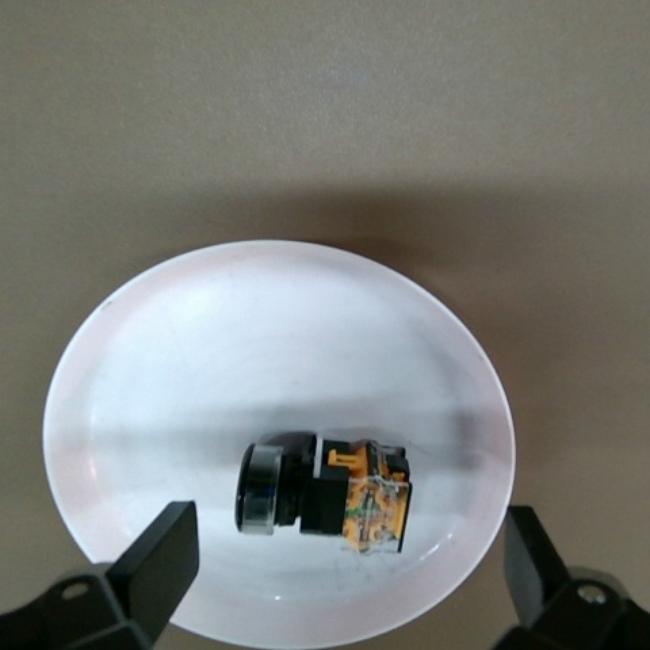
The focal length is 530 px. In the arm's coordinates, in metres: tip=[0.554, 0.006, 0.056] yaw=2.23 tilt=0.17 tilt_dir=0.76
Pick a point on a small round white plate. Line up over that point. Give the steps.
Small round white plate: at (232, 345)
Spot straight below the gripper: (361, 427)
Gap right in the picture ≈ -0.050 m
Gap up in the picture ≈ 0.038 m
Picture right, in the arm's axes = (cos(yaw), sin(yaw)) = (cos(2.23), sin(2.23)) = (-0.612, 0.790)
Picture up, in the arm's axes = (-sin(yaw), cos(yaw)) = (-0.790, -0.612)
Move = gap right × picture right + gap up × picture up = -0.050 × (-0.612, 0.790) + 0.038 × (-0.790, -0.612) = (0.001, -0.063) m
New position = tip + move = (0.554, 0.006) + (0.001, -0.063) = (0.555, -0.057) m
Distance to move = √(0.001² + (-0.063)²) = 0.063 m
Lined up already (within 0.02 m)? 0.063 ≥ 0.02, so no
